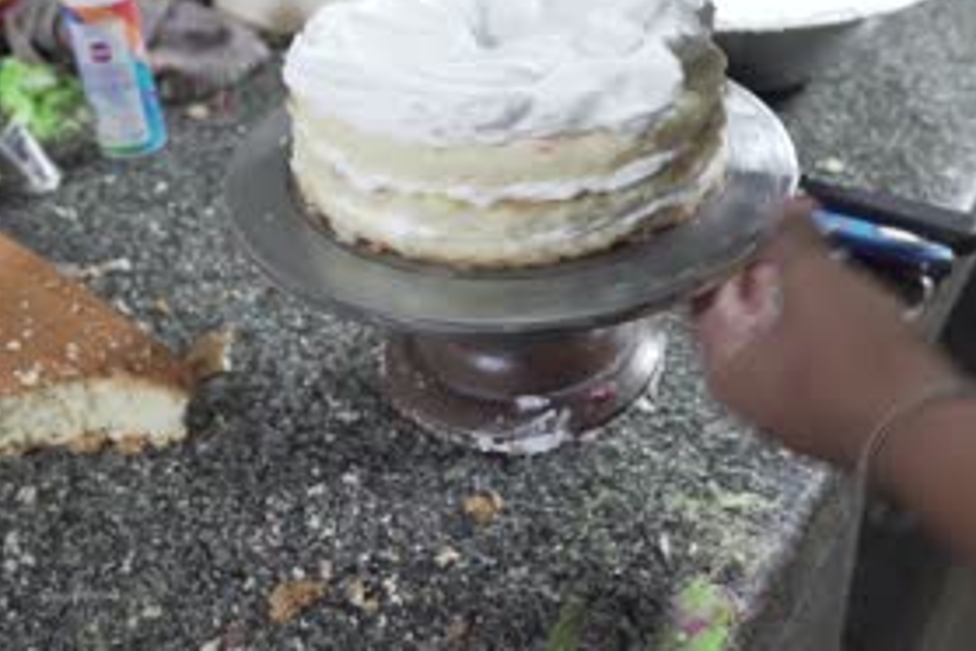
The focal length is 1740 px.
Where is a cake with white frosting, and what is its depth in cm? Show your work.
Pixel: (508, 103)
Edge pixels: (295, 124), (722, 78)
Apparent size = sqrt((722 - 295)^2 + (124 - 78)^2) = 429 px
True size ≈ 19.6 cm
Distance = focal length * true size / apparent size = 1740 * 19.6 / 429 = 79.5 cm
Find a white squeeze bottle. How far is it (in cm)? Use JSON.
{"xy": [110, 47], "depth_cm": 101.5}
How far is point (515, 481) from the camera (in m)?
0.819
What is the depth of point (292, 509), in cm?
80.3
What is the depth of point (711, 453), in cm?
83.2
